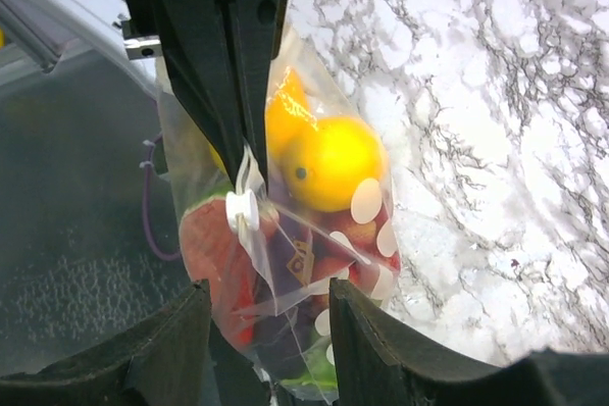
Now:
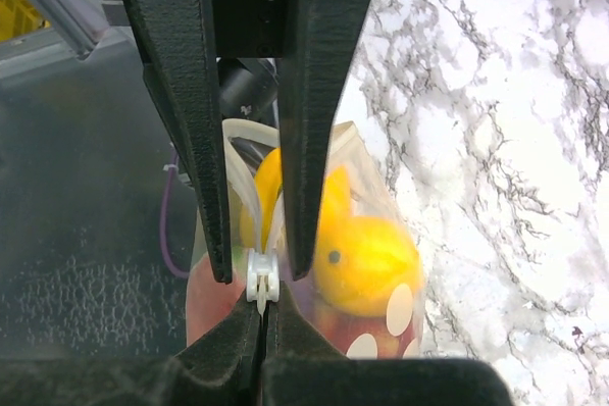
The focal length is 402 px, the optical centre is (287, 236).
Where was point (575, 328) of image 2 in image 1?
[513, 261]
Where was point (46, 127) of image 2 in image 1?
[20, 139]
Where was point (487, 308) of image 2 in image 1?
[439, 254]
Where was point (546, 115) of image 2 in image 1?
[474, 83]
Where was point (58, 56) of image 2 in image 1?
[23, 72]
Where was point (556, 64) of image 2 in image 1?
[478, 39]
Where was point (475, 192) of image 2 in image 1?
[421, 156]
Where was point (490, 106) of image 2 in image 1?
[426, 80]
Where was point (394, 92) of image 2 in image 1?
[342, 76]
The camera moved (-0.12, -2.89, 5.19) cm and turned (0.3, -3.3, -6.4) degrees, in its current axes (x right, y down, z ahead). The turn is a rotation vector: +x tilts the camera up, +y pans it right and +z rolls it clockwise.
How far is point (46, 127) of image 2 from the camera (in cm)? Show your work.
Same point in image 1: (20, 139)
Lens distortion: small
With the camera's turn undone = (20, 139) rotated by (-0.3, 3.3, 6.4) degrees = (64, 118)
Disparity in x = 64 - 46 = 18 px
Pixels from centre = 64 - 287 = -223 px
Depth = (focal length · move right - pixels from centre · move ahead) / disparity = (402 · (-0.12) - (-223) · 5.19) / 18 = (-48.24 - (-1157.37)) / 18 = 1109.13 / 18 = 61.6 cm
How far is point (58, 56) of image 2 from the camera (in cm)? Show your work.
Same point in image 1: (23, 72)
Lens distortion: small
With the camera's turn undone = (23, 72) rotated by (-0.3, 3.3, 6.4) degrees = (74, 54)
Disparity in x = 74 - 58 = 16 px
Pixels from centre = 74 - 287 = -213 px
Depth = (focal length · move right - pixels from centre · move ahead) / disparity = (402 · (-0.12) - (-213) · 5.19) / 16 = (-48.24 - (-1105.47)) / 16 = 1057.23 / 16 = 66.1 cm
